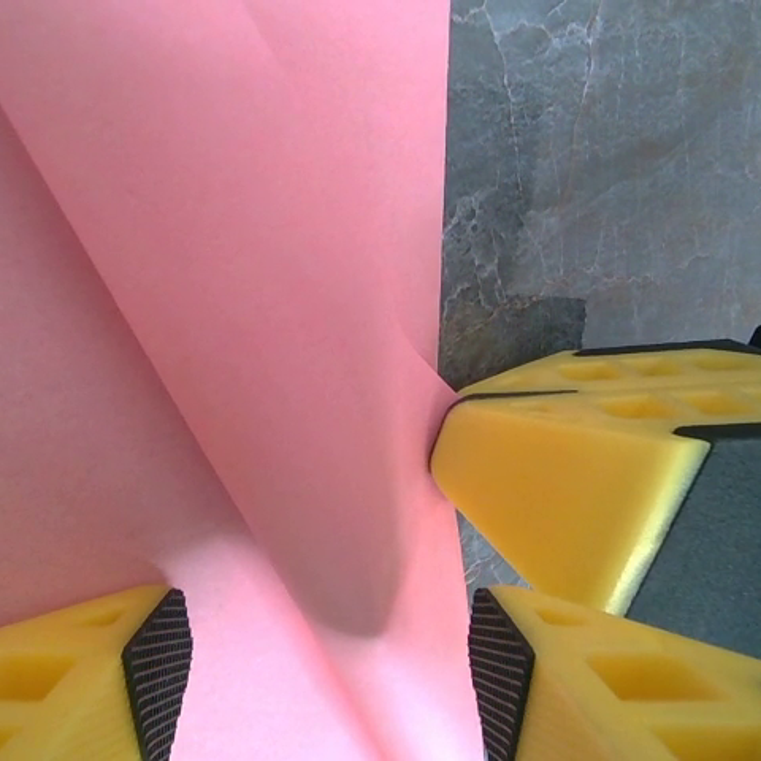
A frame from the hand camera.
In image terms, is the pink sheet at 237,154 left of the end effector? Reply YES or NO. YES
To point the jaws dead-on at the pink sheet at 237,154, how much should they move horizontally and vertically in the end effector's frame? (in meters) left by 0.012 meters and up by 0.064 meters
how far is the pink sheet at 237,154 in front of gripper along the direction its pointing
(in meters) 0.014 meters
